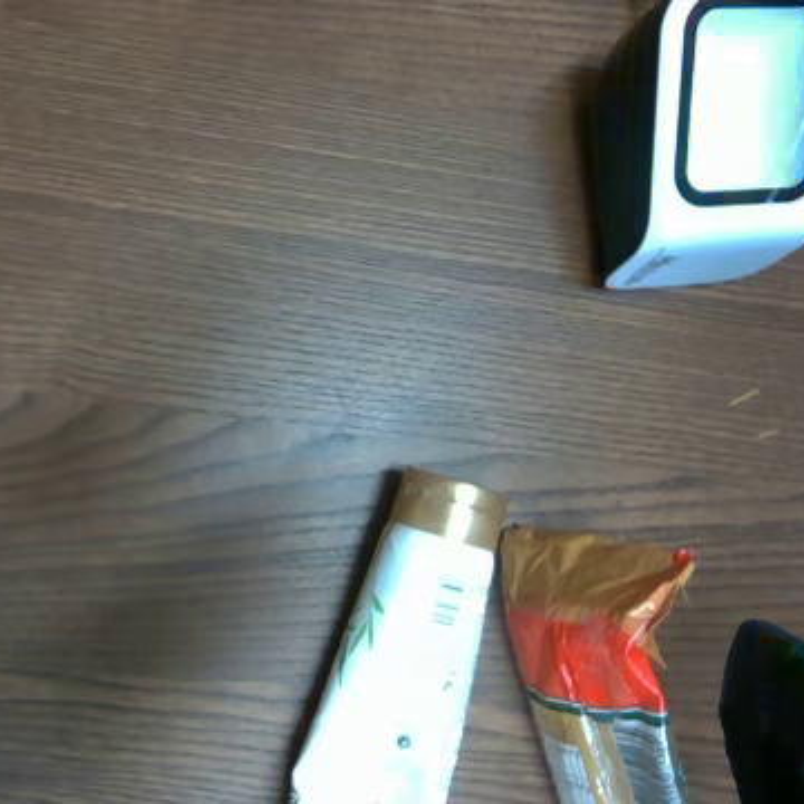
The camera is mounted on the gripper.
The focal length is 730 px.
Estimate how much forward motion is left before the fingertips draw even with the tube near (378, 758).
13.4 cm
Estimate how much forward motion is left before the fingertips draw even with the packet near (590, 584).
18.5 cm
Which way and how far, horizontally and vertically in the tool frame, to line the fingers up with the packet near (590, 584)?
right by 11.5 cm and down by 14.2 cm
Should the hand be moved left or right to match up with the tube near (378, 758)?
right
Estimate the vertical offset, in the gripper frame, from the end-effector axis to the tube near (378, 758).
down by 19.1 cm
